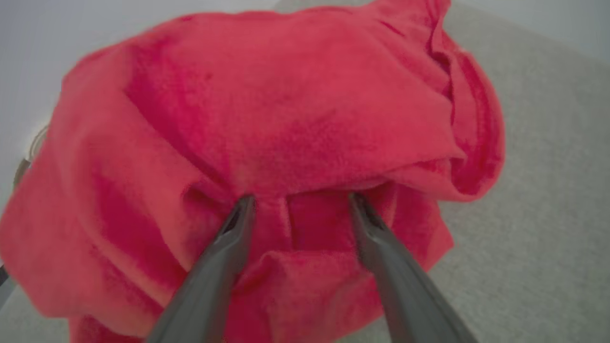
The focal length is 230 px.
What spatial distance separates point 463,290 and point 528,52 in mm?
242

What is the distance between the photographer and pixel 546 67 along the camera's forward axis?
0.668 ft

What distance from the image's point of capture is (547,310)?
119 mm

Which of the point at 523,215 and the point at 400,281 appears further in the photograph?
the point at 523,215

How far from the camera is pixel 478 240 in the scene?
0.136 metres

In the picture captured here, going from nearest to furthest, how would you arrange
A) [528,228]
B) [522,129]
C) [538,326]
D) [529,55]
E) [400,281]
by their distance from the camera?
[400,281]
[538,326]
[528,228]
[522,129]
[529,55]

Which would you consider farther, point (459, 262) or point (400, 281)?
point (459, 262)

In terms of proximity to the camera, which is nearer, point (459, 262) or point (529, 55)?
point (459, 262)

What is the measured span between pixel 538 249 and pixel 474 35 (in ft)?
0.686

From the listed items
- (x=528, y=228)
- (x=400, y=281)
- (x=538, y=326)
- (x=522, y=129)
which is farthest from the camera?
(x=522, y=129)

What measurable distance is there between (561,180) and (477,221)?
0.073 metres

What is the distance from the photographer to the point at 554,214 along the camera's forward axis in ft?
0.459

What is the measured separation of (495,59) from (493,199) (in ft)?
0.483

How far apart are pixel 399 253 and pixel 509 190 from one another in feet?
0.422

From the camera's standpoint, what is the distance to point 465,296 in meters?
0.124

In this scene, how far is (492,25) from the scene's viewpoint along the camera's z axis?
0.761 feet

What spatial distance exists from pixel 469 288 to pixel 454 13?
271 millimetres

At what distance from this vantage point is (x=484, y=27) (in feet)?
0.753

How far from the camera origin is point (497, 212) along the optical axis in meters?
0.142

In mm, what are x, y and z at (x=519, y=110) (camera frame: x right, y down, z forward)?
(169, -56, 177)

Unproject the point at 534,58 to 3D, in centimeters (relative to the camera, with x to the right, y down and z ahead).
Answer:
(21.8, -11.8, 20.9)

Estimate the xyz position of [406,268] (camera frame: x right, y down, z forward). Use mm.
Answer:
(30, 26, 69)

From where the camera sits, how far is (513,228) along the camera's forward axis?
137 mm
